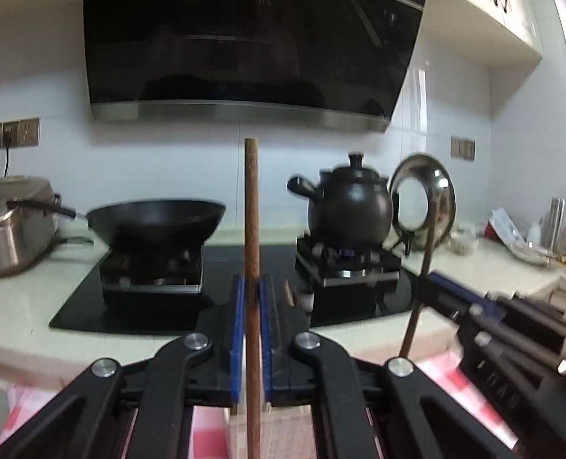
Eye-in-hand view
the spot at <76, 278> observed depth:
0.547 metres
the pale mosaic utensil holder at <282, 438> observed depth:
0.256 metres
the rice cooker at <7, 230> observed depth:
0.451 metres
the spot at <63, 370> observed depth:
0.312 metres
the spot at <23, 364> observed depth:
0.293 metres
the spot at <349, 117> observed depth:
0.847 metres
